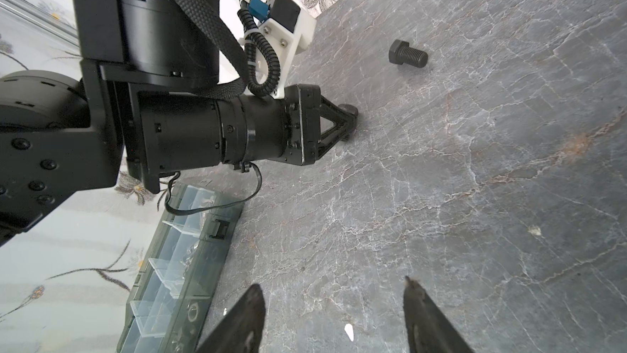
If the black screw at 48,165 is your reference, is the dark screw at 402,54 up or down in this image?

up

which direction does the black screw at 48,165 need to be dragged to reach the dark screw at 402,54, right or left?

right

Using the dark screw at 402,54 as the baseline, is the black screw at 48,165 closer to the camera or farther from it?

closer

